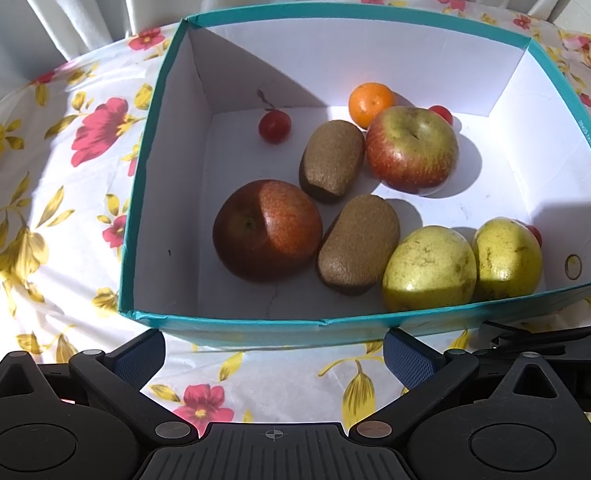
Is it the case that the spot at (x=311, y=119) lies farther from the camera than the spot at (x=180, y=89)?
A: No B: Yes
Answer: B
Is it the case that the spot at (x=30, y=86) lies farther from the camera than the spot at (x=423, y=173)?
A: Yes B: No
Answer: A
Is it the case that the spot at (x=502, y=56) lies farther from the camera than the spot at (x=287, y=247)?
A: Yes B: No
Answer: A
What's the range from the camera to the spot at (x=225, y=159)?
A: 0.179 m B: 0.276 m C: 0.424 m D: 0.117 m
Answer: B
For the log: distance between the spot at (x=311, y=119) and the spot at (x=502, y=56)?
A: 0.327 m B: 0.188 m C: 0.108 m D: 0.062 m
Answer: B
